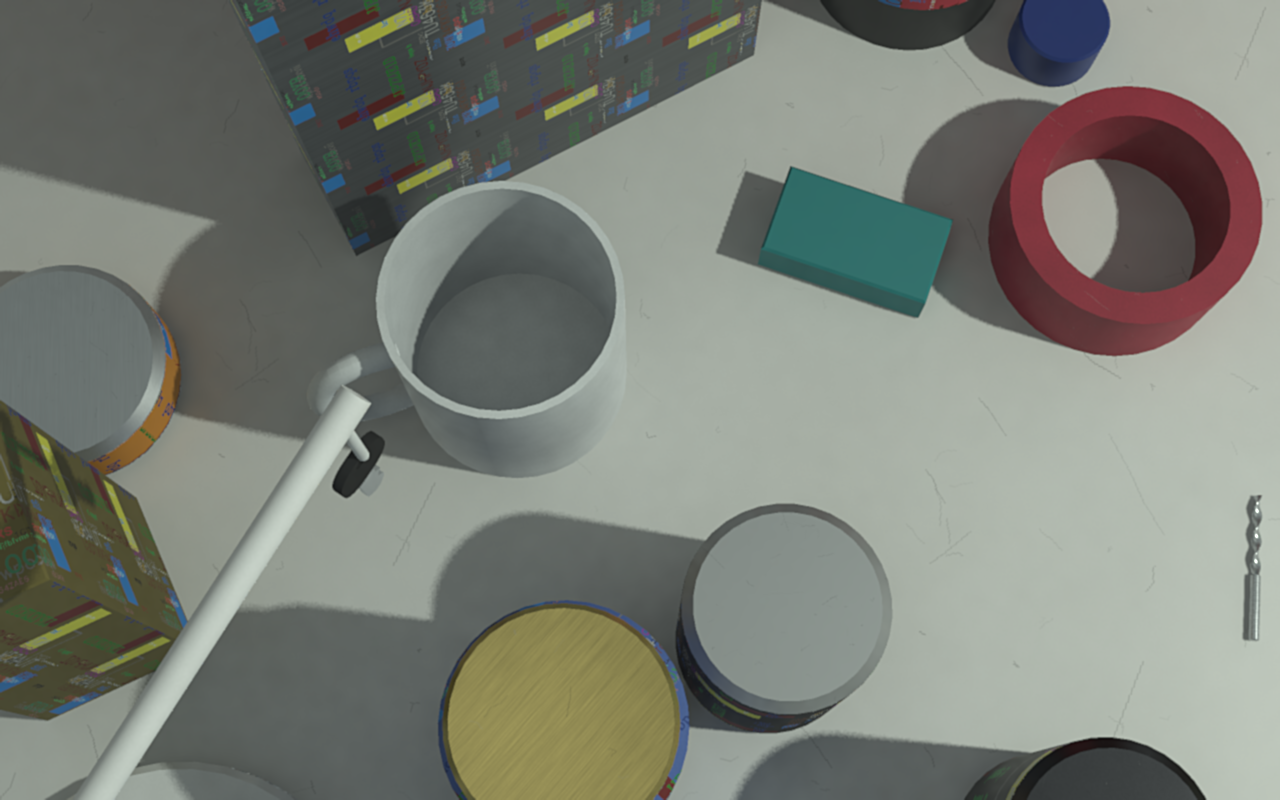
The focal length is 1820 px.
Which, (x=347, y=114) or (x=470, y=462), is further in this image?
(x=470, y=462)

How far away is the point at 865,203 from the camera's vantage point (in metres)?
0.763

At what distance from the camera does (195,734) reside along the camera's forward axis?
28.79 inches

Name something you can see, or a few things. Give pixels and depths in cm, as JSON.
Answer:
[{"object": "cylinder", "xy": [1057, 39], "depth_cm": 77.5}]

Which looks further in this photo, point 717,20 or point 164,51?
point 164,51

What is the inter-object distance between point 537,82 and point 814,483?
200mm

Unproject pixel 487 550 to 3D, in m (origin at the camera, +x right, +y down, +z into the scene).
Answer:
(-0.063, 0.062, 0.750)

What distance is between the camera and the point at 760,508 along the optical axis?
64.5 centimetres

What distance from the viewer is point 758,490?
0.756 m

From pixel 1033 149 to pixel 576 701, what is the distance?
305mm

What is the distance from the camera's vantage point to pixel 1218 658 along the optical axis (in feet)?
2.425

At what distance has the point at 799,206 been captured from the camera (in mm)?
762

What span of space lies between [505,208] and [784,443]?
0.518ft

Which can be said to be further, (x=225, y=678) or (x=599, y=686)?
(x=225, y=678)

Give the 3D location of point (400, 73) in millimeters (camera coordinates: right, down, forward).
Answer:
(-85, -116, 645)

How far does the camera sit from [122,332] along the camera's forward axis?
28.96 inches

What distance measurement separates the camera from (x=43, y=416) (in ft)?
2.386

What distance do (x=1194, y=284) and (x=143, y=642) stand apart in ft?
1.417
